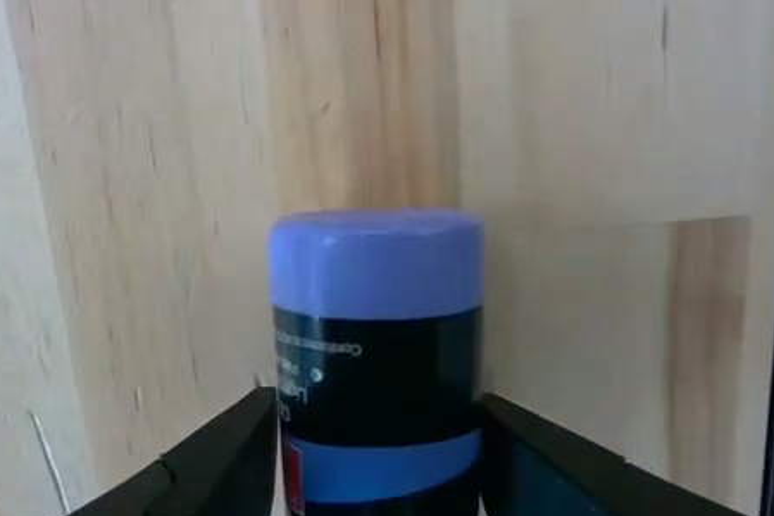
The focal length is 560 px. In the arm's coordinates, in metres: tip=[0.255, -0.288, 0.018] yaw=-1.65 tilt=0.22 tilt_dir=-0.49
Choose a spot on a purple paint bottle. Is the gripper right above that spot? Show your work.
Purple paint bottle: at (374, 346)
Going straight down, the gripper lands at: (375, 413)
Gap right in the image ≈ -0.004 m
Gap up in the image ≈ 0.019 m
Image right, in the arm's axes = (cos(yaw), sin(yaw)) = (cos(-1.65), sin(-1.65)) = (-0.079, -0.997)
Image up, in the arm's axes = (-sin(yaw), cos(yaw)) = (0.997, -0.079)
Move = gap right · image right + gap up · image up = -0.004 · (-0.079, -0.997) + 0.019 · (0.997, -0.079) = (0.019, 0.002) m
New position = tip + move = (0.255, -0.288) + (0.019, 0.002) = (0.274, -0.286) m
Distance to move = √(0.019² + 0.002²) = 0.019 m
Lined up (within 0.02 m)? 0.019 < 0.02, so yes
